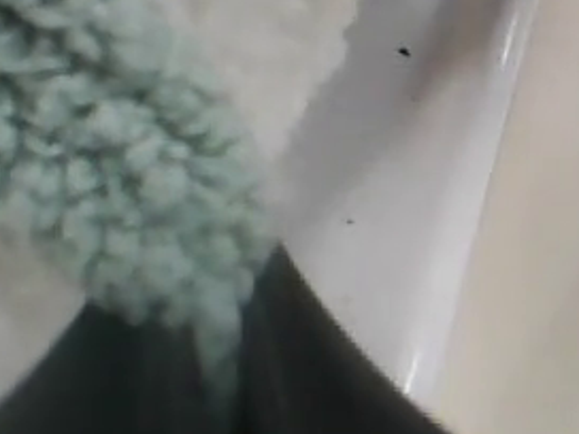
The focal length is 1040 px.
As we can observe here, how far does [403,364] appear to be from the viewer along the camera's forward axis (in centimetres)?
20.2

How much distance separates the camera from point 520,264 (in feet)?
0.697

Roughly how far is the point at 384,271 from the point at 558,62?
66 millimetres

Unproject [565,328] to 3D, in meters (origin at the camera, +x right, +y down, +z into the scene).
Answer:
(0.052, 0.020, 0.208)

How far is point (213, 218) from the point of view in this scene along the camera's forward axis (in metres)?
0.097

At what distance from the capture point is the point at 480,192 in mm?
219

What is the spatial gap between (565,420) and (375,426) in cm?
12.9

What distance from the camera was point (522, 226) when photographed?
21.6 centimetres

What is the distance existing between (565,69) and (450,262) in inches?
2.19

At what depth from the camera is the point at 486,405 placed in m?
0.200

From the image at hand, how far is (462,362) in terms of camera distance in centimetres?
20.3

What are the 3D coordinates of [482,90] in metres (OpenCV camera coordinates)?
(0.042, -0.028, 0.230)

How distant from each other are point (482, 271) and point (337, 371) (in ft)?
0.418

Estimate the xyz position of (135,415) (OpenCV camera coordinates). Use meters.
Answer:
(-0.011, 0.014, 0.078)

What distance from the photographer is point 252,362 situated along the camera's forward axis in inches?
3.51

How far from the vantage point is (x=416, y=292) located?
0.208 m
